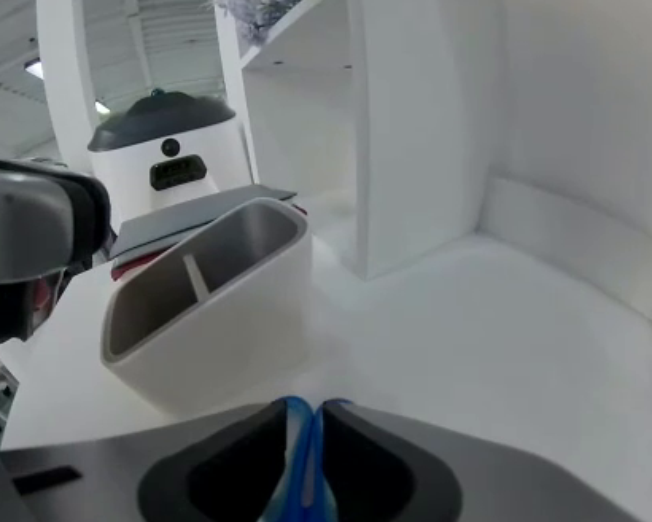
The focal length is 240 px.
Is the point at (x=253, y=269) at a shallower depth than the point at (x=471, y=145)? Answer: yes
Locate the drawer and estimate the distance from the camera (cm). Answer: I can't find the drawer in this picture.
